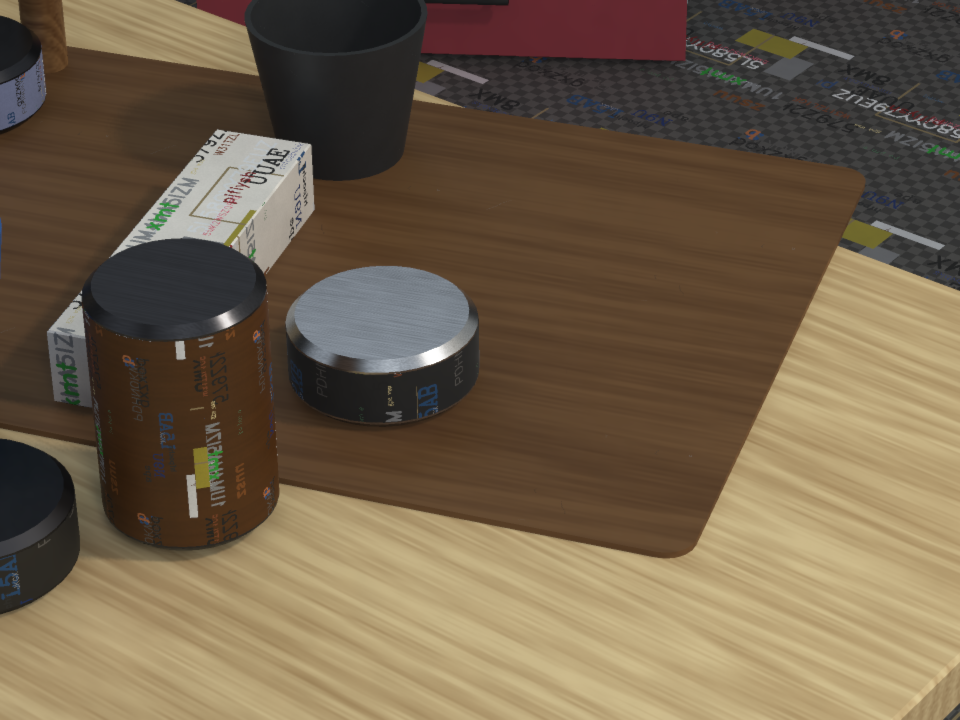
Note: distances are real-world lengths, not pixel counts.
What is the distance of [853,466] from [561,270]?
198 millimetres

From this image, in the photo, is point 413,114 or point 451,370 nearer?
point 451,370

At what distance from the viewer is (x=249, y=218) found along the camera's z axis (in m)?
1.361

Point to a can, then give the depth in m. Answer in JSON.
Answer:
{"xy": [382, 346], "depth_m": 1.274}

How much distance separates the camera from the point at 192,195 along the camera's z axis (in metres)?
1.379

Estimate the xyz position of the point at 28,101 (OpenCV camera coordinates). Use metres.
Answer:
(-0.231, -0.132, 1.509)

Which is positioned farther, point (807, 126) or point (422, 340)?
point (807, 126)

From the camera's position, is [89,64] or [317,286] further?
[89,64]

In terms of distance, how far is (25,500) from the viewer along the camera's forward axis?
1188 millimetres

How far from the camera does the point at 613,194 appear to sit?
1450 millimetres

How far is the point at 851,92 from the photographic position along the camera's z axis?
303.2 centimetres

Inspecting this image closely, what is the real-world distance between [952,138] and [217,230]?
1.711m

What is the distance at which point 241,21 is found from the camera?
10.161 ft

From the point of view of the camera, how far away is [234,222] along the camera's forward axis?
1.358m

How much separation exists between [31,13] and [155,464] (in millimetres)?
436

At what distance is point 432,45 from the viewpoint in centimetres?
309.3

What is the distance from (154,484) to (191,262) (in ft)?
0.298

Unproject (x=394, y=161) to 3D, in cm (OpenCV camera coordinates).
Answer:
(-4.3, -9.9, 147.5)
